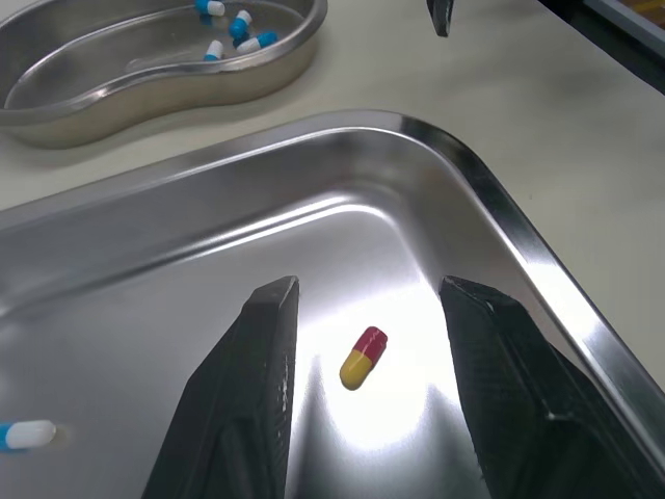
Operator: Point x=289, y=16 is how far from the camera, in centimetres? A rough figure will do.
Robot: 23 centimetres.
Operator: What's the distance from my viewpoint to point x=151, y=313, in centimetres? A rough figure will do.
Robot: 14 centimetres.
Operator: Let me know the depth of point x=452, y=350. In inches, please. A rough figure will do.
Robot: 4 inches.
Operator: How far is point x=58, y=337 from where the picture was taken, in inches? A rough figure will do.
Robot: 6 inches.
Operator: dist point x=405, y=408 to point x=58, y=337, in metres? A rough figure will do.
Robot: 0.12 metres.
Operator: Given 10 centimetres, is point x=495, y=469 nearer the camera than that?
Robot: Yes.
